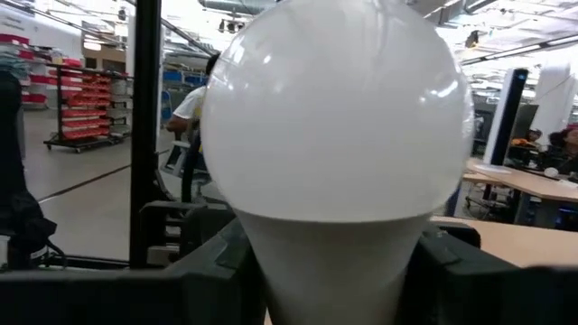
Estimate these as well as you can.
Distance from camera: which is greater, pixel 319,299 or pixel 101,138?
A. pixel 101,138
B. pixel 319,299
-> A
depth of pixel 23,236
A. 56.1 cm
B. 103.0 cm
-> A
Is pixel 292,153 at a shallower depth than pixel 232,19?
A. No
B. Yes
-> B
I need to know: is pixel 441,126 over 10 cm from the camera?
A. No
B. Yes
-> A
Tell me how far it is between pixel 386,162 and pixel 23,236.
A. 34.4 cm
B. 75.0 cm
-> B
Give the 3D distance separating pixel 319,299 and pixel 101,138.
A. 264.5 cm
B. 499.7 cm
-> B
